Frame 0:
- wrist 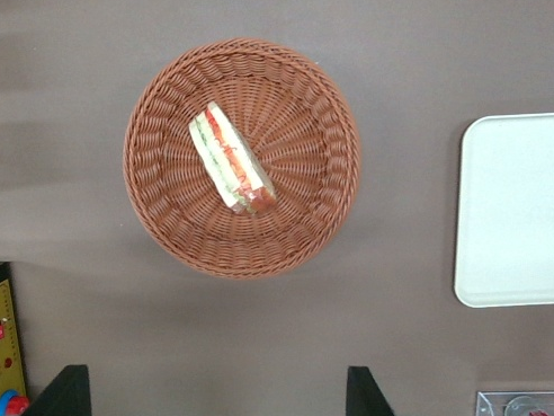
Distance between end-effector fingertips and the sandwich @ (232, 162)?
around 35.1 centimetres

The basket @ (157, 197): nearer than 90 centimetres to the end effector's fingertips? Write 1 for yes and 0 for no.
1

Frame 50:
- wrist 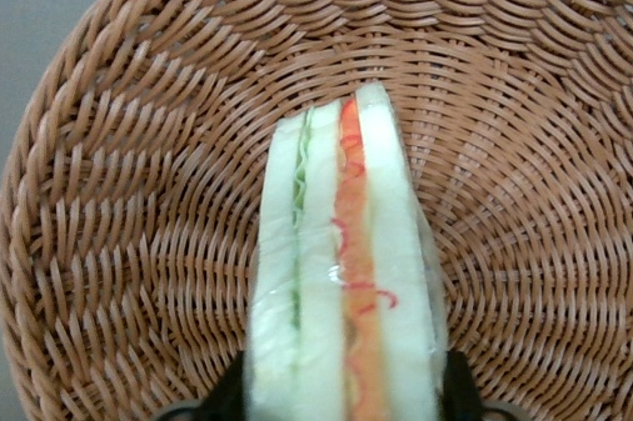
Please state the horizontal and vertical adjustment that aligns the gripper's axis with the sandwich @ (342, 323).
0.1 centimetres left, 3.0 centimetres up

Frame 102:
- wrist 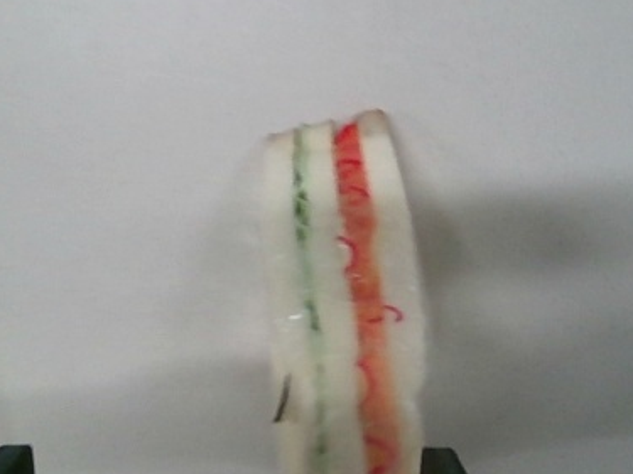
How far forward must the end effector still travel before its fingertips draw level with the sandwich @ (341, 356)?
around 3.4 centimetres

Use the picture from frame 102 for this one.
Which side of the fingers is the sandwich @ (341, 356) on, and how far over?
3.0 centimetres right

